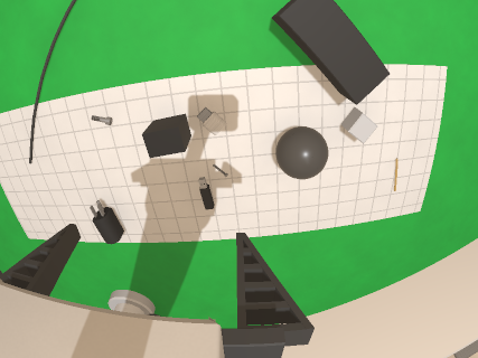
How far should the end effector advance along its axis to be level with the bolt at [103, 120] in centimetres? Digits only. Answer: 19.8
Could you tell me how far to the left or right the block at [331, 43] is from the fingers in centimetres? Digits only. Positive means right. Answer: 12.1
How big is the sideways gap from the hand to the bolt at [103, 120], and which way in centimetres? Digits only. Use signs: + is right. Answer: -11.7
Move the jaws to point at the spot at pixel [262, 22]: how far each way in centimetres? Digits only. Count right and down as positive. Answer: 6.4, -8.9
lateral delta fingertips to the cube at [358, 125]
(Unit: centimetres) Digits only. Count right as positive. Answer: 16.8
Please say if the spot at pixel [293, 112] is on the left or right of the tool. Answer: right
